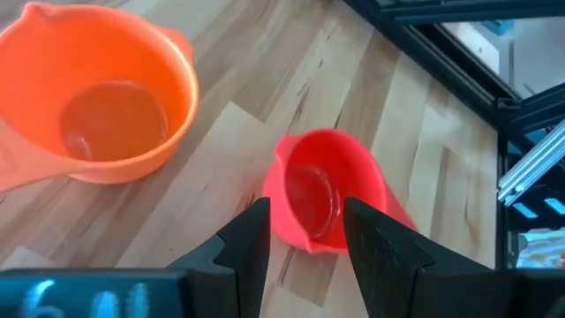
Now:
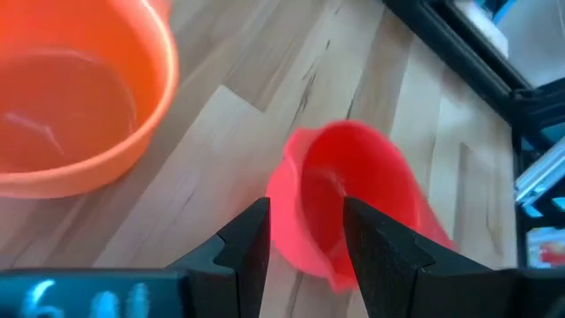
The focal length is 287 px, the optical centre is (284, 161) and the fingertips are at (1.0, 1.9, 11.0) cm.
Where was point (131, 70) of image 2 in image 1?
[164, 93]
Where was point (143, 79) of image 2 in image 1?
[173, 100]
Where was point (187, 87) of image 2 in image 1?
[204, 104]
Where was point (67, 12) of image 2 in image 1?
[122, 56]
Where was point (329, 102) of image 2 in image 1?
[320, 113]
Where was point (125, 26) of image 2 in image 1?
[161, 63]
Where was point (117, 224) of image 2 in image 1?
[153, 207]
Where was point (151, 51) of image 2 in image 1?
[179, 80]
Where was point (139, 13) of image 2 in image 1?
[171, 55]
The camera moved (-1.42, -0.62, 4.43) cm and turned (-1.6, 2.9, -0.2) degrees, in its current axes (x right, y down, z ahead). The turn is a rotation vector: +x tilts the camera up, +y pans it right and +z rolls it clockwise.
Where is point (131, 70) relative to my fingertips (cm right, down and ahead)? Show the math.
In image 1: (164, 93)
Lens distortion: small
Without the rotation = (164, 93) rotated by (1.6, -2.9, 0.2) degrees = (146, 82)
Shift in x = 146 - 131 = 15 px
Pixels from centre = 146 - 284 = -138 px
Depth = (focal length × move right - pixels from centre × move ahead) / shift = (287 × (-1.42) - (-138) × 4.43) / 15 = (-407.54 - (-611.34)) / 15 = 203.8 / 15 = 13.6 cm
Right of the camera ≈ -7.4 cm
Down from the camera ≈ -4.4 cm
Offset = (right, down, depth) - fingertips = (-7.4, -4.4, 13.6) - (1.0, 1.9, 11.0) = (-8.4, -6.3, 2.6) cm
Between the fingers? no
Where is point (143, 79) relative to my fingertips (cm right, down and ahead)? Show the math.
In image 1: (173, 100)
Lens distortion: small
Without the rotation = (173, 100) rotated by (1.6, -2.9, 0.2) degrees = (155, 90)
Shift in x = 155 - 143 = 12 px
Pixels from centre = 155 - 284 = -129 px
Depth = (focal length × move right - pixels from centre × move ahead) / shift = (287 × (-1.42) - (-129) × 4.43) / 12 = (-407.54 - (-571.47)) / 12 = 163.93 / 12 = 13.7 cm
Right of the camera = (x - centre x) × depth / focal length = (143 - 284) × 13.7 / 287 = -6.7 cm
Down from the camera = (y - centre y) × depth / focal length = (79 - 161) × 13.7 / 287 = -3.9 cm
Offset = (right, down, depth) - fingertips = (-6.7, -3.9, 13.7) - (1.0, 1.9, 11.0) = (-7.7, -5.8, 2.7) cm
Between the fingers? no
